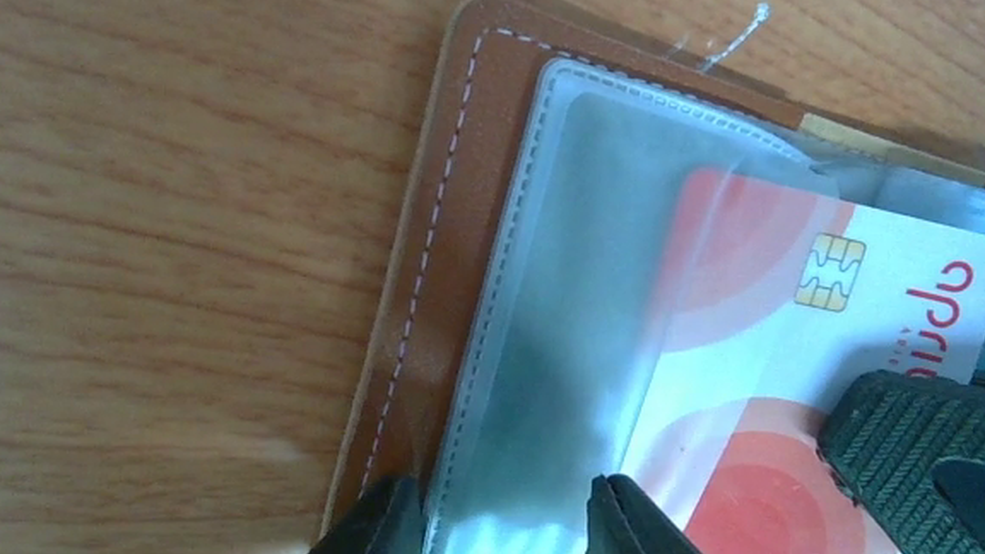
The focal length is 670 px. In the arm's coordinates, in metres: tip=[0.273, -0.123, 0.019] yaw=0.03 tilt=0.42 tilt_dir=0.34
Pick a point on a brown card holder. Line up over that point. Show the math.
Brown card holder: at (500, 43)
Where the gripper would land: (499, 514)
Gap right in the image ≈ 0.002 m
Gap up in the image ≈ 0.064 m
Image right, in the arm's axes = (cos(yaw), sin(yaw)) = (cos(0.03), sin(0.03)) = (1.000, 0.030)
Image up, in the arm's axes = (-sin(yaw), cos(yaw)) = (-0.030, 1.000)
Move = gap right × image right + gap up × image up = 0.002 × (1.000, 0.030) + 0.064 × (-0.030, 1.000) = (0.000, 0.064) m
Target = tip + move = (0.273, -0.123) + (0.000, 0.064) = (0.273, -0.059) m
Distance to move = √(0.000² + 0.064²) = 0.064 m
Lined up before moving (within 0.02 m)? 0.064 ≥ 0.02, so no
